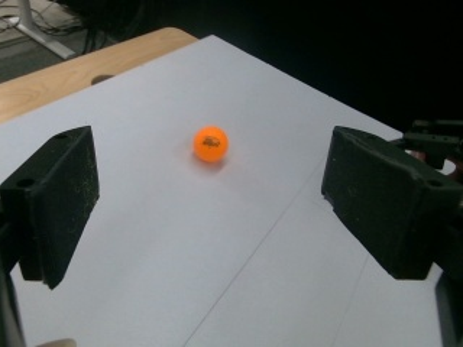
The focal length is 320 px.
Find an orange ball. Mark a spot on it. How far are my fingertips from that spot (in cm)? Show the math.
Where the fingertips would meet: at (204, 160), depth ≈ 10.8 cm
Orange ball: at (210, 142), depth ≈ 34.3 cm
Forward = object depth - fingertip depth = 34.3 - 10.8 = 23.5 cm
Right of the fingertips ≈ 1.7 cm
Down from the fingertips ≈ -3.0 cm
Distance = √(forward² + right² + down²) = √(23.5² + 1.7² + (-3.0)²) = 23.8 cm
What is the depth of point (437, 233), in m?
0.073
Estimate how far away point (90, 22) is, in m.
1.904
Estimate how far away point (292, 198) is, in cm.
35.6
